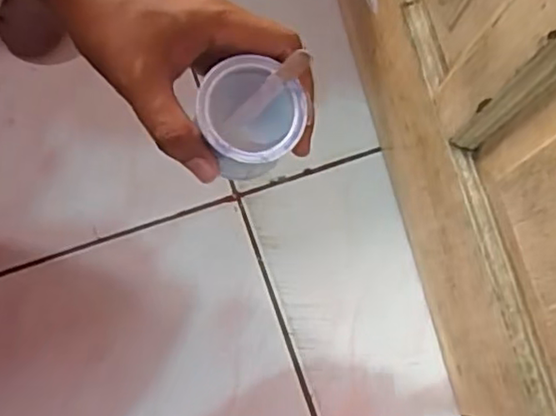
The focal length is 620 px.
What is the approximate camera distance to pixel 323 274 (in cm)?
57.2

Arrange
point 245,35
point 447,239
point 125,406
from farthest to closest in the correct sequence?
point 125,406 → point 447,239 → point 245,35

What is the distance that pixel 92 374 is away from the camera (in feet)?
1.82

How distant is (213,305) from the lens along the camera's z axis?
56.3 cm

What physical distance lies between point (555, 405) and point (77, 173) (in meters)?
0.42

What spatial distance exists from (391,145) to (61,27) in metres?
0.34

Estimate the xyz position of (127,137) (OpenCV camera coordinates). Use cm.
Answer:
(-14.4, -6.8, 58.0)

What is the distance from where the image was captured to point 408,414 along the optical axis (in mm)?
549

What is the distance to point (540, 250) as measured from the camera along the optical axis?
36.5 centimetres

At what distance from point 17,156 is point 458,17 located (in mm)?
414

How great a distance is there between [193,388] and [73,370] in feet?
0.35

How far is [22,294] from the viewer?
55.3 cm

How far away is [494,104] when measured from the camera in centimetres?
36.9

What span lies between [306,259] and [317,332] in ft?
0.21

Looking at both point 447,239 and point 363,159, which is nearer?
point 447,239

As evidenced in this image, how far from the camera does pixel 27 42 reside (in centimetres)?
58.1

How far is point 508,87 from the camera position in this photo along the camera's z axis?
34.5cm

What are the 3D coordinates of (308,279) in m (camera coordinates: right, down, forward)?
(0.027, 0.062, 0.568)

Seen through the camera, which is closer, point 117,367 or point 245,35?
point 245,35

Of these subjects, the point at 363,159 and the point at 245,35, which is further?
the point at 363,159

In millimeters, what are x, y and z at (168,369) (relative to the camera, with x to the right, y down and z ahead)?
(-95, 137, 557)

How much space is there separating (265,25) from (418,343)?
0.35m

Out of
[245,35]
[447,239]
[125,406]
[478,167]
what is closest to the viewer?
[245,35]
